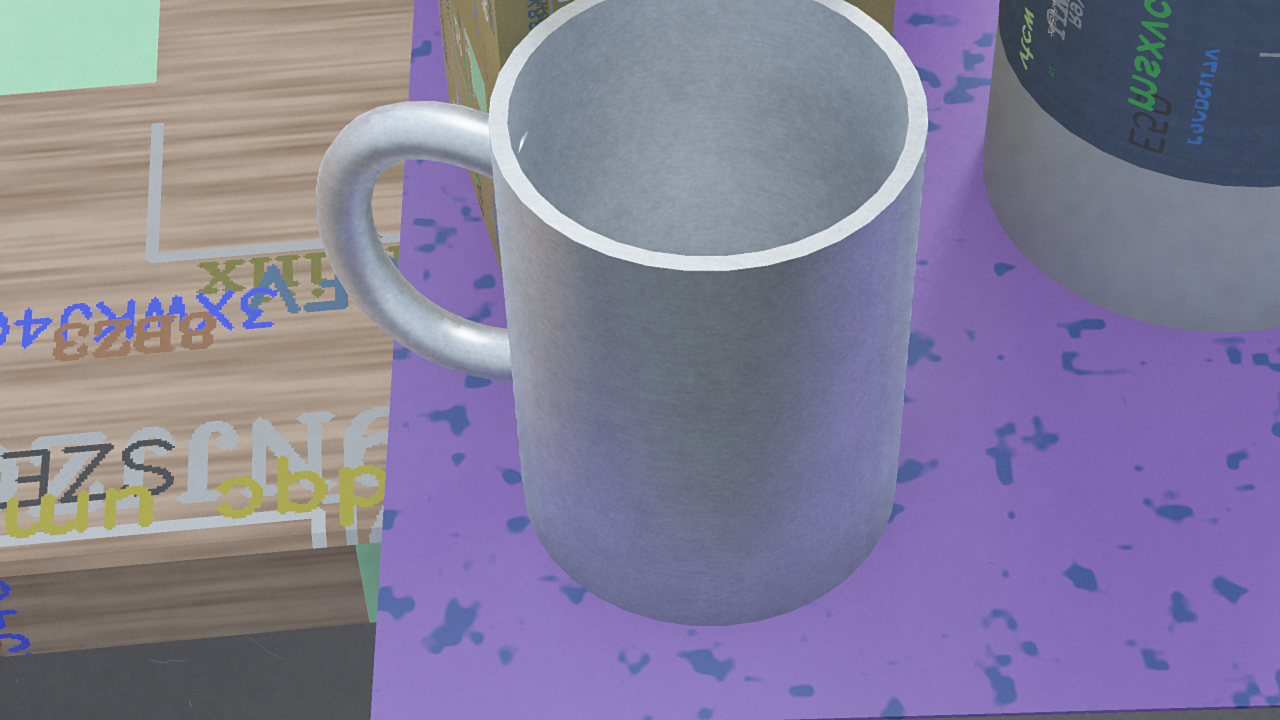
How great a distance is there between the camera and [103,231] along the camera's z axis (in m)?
0.51

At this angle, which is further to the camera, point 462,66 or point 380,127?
point 462,66

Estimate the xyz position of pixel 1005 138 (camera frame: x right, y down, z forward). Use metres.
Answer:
(0.072, -0.044, 0.489)

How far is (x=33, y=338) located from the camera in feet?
1.61

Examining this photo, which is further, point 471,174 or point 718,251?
point 471,174

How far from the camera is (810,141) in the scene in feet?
1.43

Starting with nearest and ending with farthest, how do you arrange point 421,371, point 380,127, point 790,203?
point 380,127, point 790,203, point 421,371

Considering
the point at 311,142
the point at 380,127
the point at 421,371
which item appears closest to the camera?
the point at 380,127

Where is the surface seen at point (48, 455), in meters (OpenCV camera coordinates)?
(-0.113, 0.018, 0.471)

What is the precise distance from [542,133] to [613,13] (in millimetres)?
23

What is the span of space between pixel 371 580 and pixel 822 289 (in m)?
0.13

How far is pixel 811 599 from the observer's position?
0.44 m

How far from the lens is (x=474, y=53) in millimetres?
461

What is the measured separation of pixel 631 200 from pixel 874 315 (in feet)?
0.23

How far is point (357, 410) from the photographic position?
1.562ft

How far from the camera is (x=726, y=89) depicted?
0.43m

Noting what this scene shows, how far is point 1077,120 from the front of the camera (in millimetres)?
460

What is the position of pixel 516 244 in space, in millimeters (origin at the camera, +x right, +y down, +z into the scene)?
(-20, -18, 393)

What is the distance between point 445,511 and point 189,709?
2.703ft

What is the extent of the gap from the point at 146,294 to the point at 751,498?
5.89 inches

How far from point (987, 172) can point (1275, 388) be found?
0.07m

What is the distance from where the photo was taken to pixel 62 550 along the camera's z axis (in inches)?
17.94
